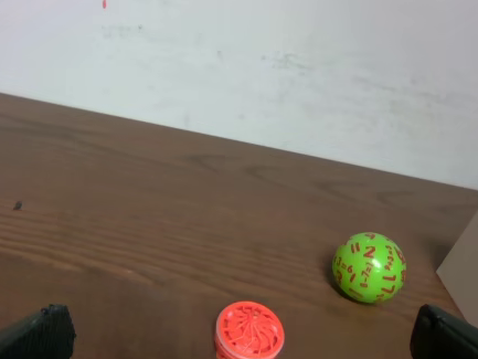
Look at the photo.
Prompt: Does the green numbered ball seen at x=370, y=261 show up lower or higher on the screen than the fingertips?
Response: higher

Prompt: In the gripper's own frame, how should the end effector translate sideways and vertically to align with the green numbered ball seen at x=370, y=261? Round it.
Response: 12 centimetres to the right, then 12 centimetres down

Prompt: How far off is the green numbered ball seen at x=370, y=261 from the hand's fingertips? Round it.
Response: 25 centimetres

